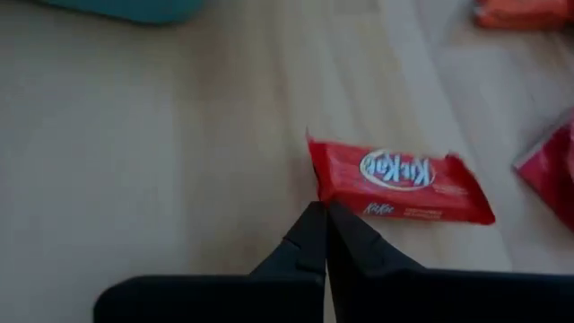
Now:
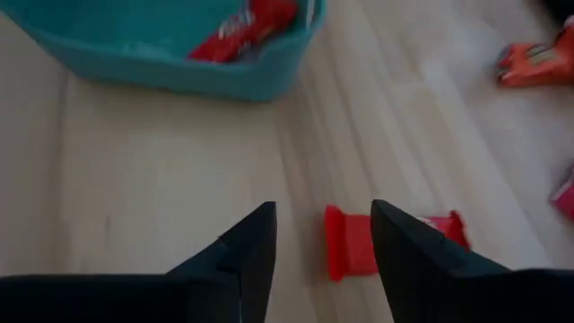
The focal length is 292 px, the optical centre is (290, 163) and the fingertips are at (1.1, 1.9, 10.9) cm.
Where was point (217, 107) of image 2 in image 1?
[111, 30]
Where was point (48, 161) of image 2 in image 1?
out of view
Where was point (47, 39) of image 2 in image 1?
out of view
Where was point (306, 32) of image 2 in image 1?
out of view
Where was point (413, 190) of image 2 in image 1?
[336, 130]
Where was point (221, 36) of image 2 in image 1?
out of view
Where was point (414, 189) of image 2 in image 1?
[338, 129]
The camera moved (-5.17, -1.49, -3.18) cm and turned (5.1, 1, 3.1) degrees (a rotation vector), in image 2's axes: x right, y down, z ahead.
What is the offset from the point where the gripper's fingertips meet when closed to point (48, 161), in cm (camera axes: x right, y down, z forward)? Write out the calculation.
In image 1: out of view, so can't triangulate
Depth ≈ 14.9 cm
Right of the camera ≈ -12.5 cm
Down from the camera ≈ -0.1 cm
Offset = (right, down, depth) - fingertips = (-12.5, -0.1, 14.9) - (1.1, 1.9, 10.9) = (-13.6, -2.0, 4.0) cm
Between the fingers? no
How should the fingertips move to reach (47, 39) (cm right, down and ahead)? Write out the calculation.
In image 1: out of view, so can't triangulate
Depth ≈ 13.2 cm
Right of the camera ≈ -11.2 cm
Down from the camera ≈ -5.7 cm
Offset = (right, down, depth) - fingertips = (-11.2, -5.7, 13.2) - (1.1, 1.9, 10.9) = (-12.3, -7.6, 2.3) cm
Between the fingers? no
